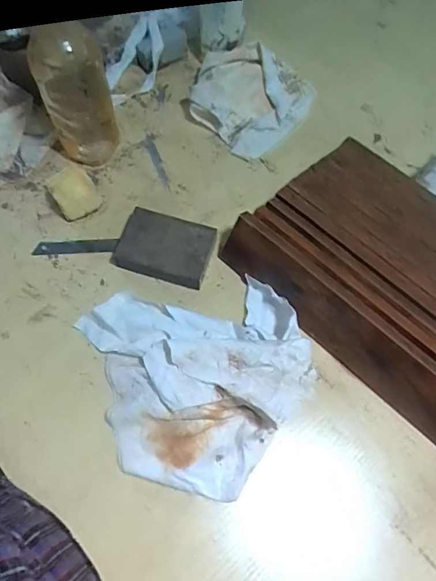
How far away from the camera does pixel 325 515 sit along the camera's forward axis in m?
0.413

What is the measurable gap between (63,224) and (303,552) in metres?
0.423

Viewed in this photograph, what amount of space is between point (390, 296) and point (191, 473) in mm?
257

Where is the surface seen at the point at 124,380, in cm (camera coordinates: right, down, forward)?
(-9.2, 8.9, 44.7)

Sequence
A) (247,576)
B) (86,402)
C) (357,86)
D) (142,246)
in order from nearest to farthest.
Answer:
(247,576) → (86,402) → (142,246) → (357,86)

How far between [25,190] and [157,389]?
298mm

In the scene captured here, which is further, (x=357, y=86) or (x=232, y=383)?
(x=357, y=86)

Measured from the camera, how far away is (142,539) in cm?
39.9

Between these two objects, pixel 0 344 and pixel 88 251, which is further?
pixel 88 251

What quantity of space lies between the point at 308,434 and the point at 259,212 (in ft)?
0.749

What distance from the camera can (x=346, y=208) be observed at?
47.6cm

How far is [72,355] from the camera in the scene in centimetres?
46.3

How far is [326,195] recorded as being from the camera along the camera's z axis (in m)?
0.480

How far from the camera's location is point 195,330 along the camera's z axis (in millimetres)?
453

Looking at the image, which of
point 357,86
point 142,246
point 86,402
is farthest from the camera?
point 357,86

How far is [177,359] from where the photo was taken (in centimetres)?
42.8

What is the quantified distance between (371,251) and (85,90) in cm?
33.1

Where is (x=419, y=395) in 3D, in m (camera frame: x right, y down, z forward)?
(0.194, 0.102, 0.435)

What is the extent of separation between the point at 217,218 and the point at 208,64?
194 mm

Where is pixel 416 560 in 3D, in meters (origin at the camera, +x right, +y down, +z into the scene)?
(0.175, 0.238, 0.397)

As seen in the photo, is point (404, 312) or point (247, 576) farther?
point (404, 312)

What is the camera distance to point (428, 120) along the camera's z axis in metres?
0.610

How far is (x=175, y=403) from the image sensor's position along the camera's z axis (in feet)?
1.354
